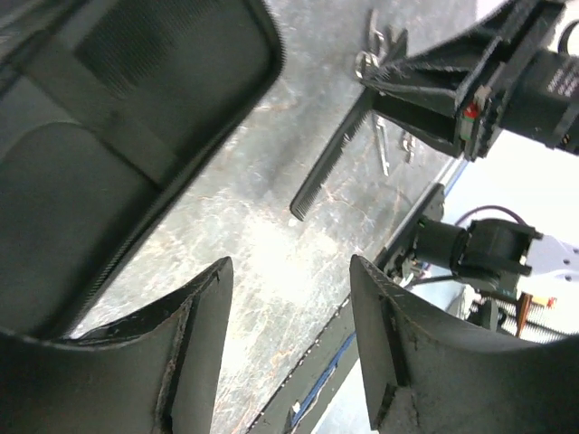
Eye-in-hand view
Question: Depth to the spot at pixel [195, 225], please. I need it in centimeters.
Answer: 23.1

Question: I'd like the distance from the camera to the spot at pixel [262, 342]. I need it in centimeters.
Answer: 31.6

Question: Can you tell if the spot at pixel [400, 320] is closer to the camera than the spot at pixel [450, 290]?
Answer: yes

